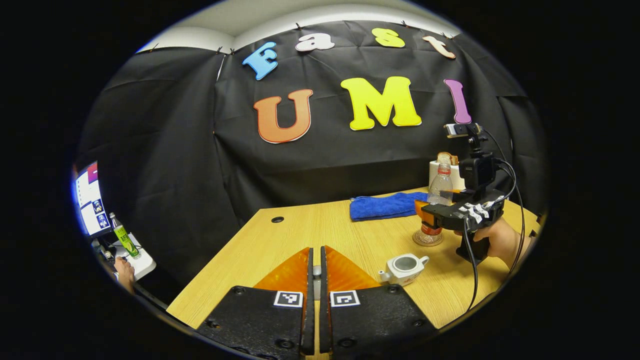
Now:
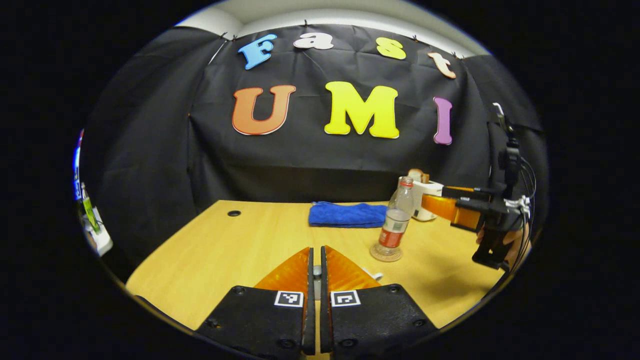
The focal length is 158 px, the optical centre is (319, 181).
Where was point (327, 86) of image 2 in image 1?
[342, 84]
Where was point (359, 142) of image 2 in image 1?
[385, 134]
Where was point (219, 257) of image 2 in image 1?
[270, 261]
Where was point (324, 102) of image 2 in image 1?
[343, 101]
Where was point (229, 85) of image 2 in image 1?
[245, 98]
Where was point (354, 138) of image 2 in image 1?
[380, 130]
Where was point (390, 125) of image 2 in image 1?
[411, 112]
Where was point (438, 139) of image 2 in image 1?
[459, 120]
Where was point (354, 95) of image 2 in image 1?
[370, 89]
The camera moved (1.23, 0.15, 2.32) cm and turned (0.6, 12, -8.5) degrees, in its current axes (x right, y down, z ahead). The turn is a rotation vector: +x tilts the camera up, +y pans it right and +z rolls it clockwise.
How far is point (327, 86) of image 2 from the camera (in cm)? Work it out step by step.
Same point in image 1: (342, 84)
Lens distortion: too large to triangulate
Depth by eye ≈ 59.2 cm
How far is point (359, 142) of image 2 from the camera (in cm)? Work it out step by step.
Same point in image 1: (385, 134)
Lens distortion: too large to triangulate
Depth by eye ≈ 64.3 cm
